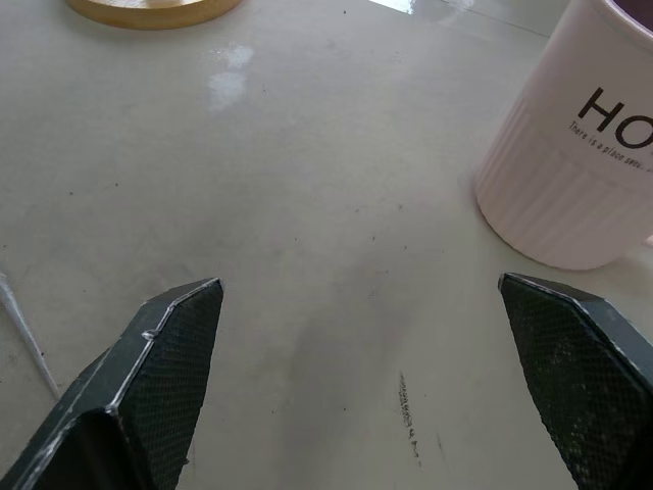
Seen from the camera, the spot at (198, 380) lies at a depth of 8.4 cm.
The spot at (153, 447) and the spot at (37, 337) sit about 9.9 cm from each other.
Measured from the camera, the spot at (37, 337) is 13.4 cm away.
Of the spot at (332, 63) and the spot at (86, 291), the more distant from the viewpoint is the spot at (332, 63).
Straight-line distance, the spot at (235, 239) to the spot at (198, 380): 8.4 cm.
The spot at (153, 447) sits 6.3 cm from the camera.
